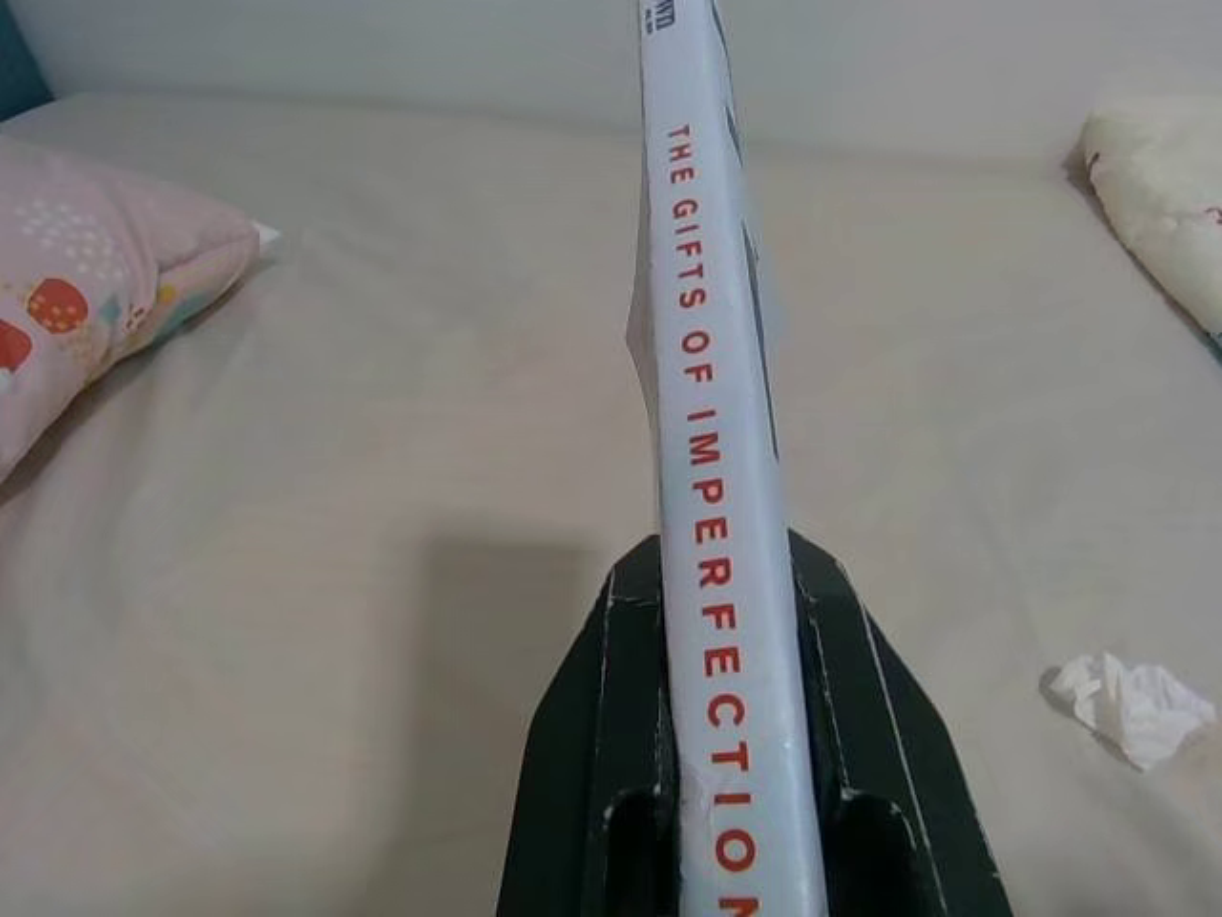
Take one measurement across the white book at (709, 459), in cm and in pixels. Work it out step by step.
Real span ≈ 1.3 cm
Edges: (656, 464), (778, 453)
Span in pixels = sqrt((778 - 656)^2 + (464 - 453)^2) = 122 px
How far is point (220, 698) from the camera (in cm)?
35.8
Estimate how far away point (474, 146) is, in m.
0.834
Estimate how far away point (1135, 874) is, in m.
0.318
